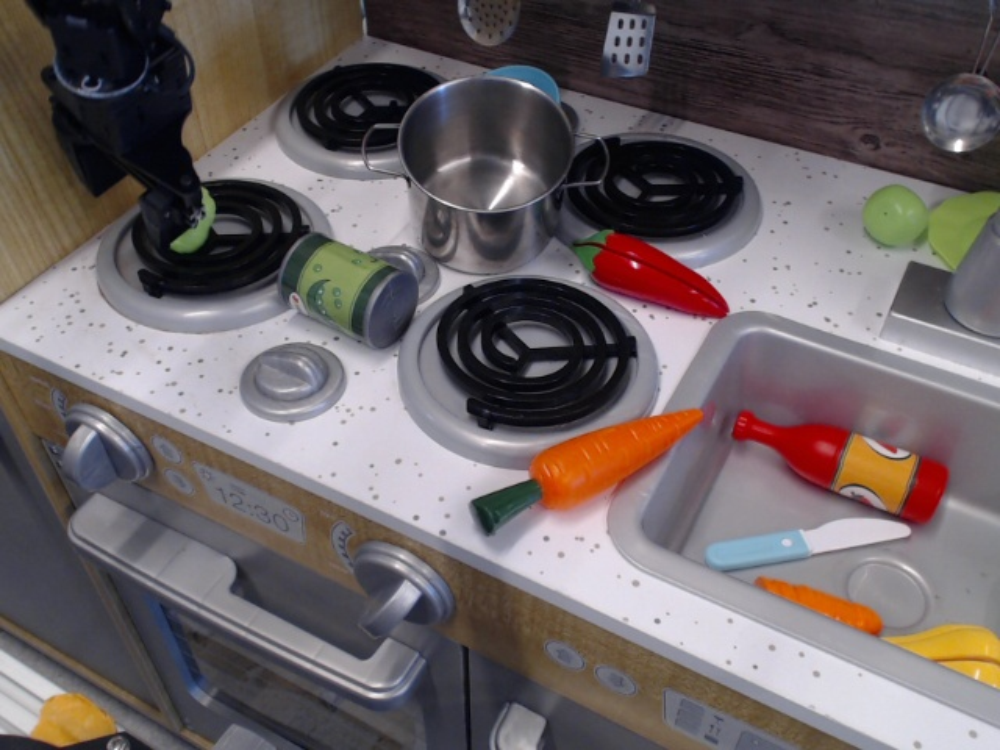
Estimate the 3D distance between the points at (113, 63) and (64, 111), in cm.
8.9
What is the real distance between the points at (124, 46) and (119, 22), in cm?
1.3
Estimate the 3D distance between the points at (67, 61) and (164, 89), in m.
0.047
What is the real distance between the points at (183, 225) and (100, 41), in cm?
13.0
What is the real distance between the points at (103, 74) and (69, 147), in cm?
9.0
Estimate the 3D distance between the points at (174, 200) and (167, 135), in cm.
3.2
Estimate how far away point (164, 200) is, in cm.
46.6
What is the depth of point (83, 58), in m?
0.405
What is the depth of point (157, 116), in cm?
45.5
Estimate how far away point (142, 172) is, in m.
0.474
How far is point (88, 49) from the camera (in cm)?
39.9
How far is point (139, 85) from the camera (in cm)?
42.0
